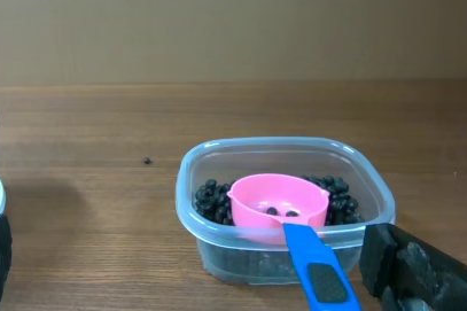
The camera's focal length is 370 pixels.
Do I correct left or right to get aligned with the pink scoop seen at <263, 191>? Right.
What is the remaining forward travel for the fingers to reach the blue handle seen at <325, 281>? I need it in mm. About 64mm.
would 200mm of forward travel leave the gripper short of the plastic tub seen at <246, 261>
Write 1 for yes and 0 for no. 0
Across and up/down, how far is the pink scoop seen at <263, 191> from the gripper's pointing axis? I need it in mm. 59mm to the right / 128mm down.
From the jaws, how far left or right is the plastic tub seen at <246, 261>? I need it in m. 0.038m to the right.
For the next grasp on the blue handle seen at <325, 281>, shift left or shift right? Right.
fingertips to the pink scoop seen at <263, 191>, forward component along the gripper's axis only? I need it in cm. About 18.7cm.
